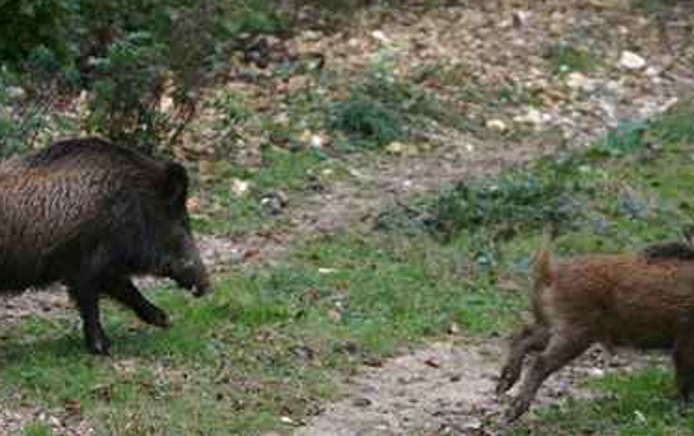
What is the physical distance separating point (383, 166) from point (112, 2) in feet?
8.81

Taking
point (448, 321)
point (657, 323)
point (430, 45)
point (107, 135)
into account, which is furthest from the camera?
point (430, 45)

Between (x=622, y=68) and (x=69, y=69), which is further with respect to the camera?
(x=622, y=68)

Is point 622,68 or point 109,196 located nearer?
point 109,196

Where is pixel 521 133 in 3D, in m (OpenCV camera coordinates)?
(1.57, -0.77, 16.05)

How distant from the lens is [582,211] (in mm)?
13703

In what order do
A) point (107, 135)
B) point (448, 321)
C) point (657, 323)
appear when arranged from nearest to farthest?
point (657, 323)
point (448, 321)
point (107, 135)

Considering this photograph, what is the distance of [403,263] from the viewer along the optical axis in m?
12.5

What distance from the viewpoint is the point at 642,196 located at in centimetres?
1434

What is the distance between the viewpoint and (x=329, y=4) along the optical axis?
18.2 m

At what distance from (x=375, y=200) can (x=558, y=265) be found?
165 inches

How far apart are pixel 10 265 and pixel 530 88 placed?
8.39 m

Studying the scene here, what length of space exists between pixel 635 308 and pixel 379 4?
9.48 metres

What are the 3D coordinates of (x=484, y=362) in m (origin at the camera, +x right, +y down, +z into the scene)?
(0.85, 0.89, 10.98)

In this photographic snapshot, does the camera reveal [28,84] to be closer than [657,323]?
No

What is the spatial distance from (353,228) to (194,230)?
1206 mm

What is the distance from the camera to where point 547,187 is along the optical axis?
549 inches

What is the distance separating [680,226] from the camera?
13.8 m

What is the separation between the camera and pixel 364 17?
18.3 m

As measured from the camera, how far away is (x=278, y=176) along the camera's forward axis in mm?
14068

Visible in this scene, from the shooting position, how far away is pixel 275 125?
15108 mm

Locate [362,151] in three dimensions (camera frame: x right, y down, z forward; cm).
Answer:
(13, -56, 1501)

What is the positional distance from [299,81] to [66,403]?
7565mm
